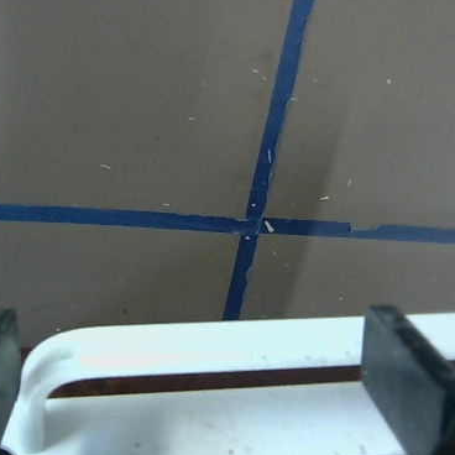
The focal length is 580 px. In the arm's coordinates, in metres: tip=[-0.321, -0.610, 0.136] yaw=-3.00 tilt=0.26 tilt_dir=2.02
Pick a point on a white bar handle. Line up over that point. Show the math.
White bar handle: at (239, 339)
Spot straight below the gripper: (156, 132)
Gap right in the picture ~ 0.015 m
Gap up in the picture ~ -0.013 m
Picture right, in the arm's axes = (cos(yaw), sin(yaw)) = (cos(-3.00), sin(-3.00)) = (-0.990, -0.141)
Picture up, in the arm's axes = (-sin(yaw), cos(yaw)) = (0.141, -0.990)
Move = gap right * picture right + gap up * picture up = 0.015 * (-0.990, -0.141) + (-0.013) * (0.141, -0.990) = (-0.017, 0.011) m
New position = tip + move = (-0.321, -0.610) + (-0.017, 0.011) = (-0.338, -0.599) m
Distance to move = sqrt((-0.017)**2 + 0.011**2) = 0.02025 m
Lined up before moving (within 0.02 m)? 0.02025 >= 0.02, so no
